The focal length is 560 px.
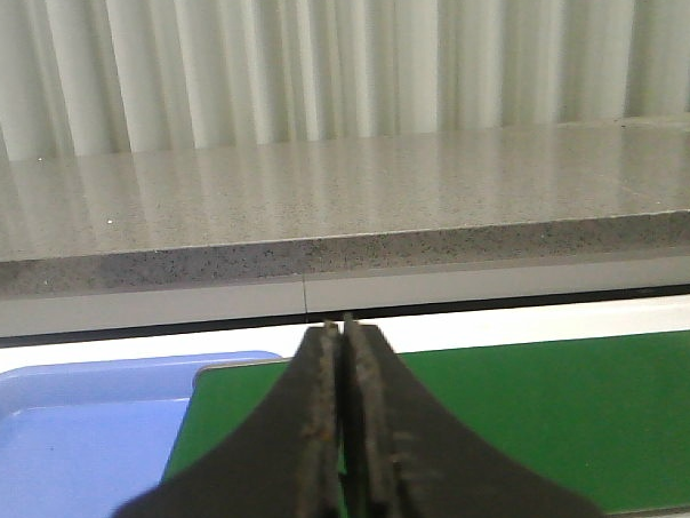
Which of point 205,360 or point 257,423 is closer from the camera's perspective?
point 257,423

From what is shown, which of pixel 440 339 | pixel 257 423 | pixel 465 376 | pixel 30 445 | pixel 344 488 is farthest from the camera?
pixel 440 339

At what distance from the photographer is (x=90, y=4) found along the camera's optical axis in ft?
3.297

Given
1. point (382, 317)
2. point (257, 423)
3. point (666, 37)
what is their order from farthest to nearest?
1. point (666, 37)
2. point (382, 317)
3. point (257, 423)

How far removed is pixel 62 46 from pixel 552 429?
1054 mm

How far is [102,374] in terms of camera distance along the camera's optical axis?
0.480 meters

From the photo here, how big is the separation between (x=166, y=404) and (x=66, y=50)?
0.818m

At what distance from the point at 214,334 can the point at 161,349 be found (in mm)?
54

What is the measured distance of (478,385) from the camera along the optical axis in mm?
357

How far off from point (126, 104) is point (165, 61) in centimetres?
11.1

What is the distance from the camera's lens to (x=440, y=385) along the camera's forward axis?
35.9 centimetres

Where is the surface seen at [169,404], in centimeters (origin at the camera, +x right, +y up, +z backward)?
(-14.7, -12.1, -47.7)

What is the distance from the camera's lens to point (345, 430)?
0.107 m

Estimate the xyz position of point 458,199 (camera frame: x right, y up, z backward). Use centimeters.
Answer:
(13.3, 6.9, -65.3)

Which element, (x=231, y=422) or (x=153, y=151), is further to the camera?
(x=153, y=151)

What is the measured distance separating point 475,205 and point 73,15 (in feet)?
2.715

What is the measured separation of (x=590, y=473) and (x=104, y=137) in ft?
3.486

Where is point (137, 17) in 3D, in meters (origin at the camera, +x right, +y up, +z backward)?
(-0.376, 0.437, -1.001)

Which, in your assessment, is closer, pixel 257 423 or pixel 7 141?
pixel 257 423

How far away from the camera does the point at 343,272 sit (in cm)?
58.0

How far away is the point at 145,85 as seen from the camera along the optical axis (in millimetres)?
1048

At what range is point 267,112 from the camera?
1071mm

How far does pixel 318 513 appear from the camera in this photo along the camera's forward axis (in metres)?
0.064
